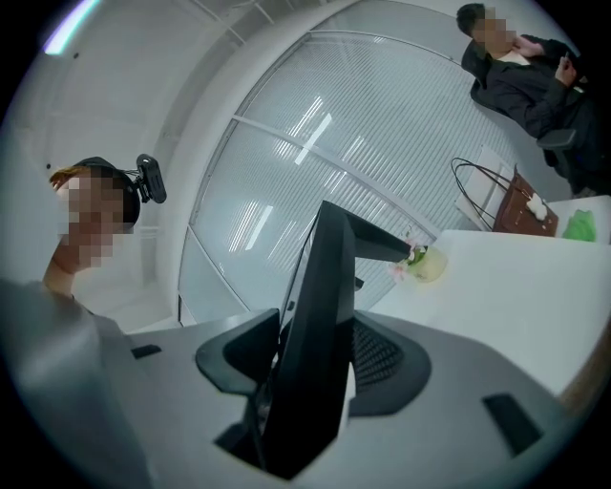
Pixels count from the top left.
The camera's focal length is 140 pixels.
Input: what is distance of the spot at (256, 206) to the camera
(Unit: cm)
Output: Approximately 82.1 cm.
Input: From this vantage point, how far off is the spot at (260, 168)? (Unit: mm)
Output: Approximately 797 mm.
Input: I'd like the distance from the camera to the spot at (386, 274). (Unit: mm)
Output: Approximately 592 mm.
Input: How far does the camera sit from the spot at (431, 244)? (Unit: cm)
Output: Approximately 50.9 cm.
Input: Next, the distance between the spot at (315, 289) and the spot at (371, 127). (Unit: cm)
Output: Approximately 76.6 cm.
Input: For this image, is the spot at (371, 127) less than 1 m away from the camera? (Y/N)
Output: Y.
